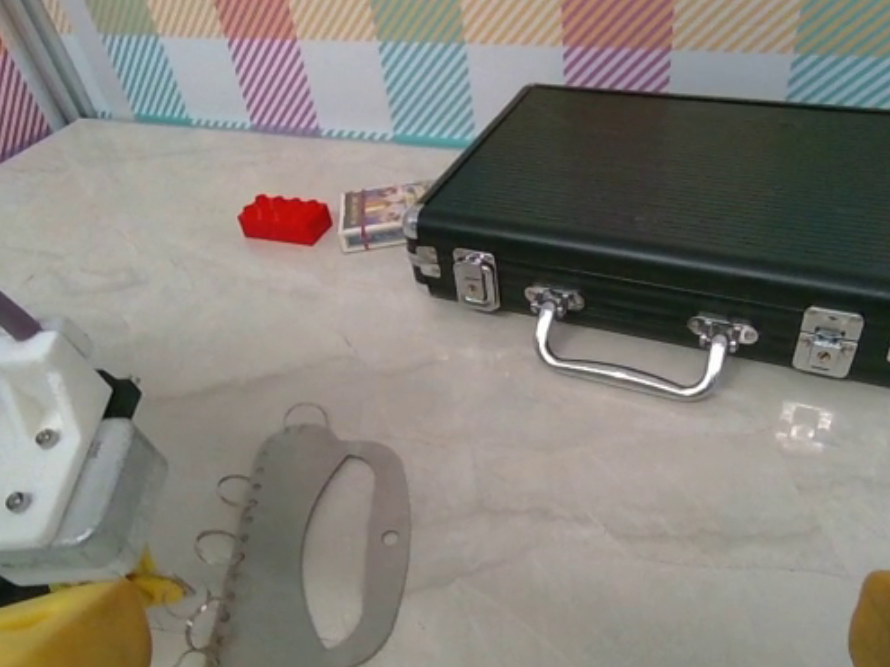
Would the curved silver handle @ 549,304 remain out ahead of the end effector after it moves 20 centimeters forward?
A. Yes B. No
A. Yes
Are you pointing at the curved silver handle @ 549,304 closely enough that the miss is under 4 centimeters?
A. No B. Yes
A. No
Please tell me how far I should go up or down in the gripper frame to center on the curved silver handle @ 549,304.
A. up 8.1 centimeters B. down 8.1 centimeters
B. down 8.1 centimeters
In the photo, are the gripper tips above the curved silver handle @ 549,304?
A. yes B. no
B. no
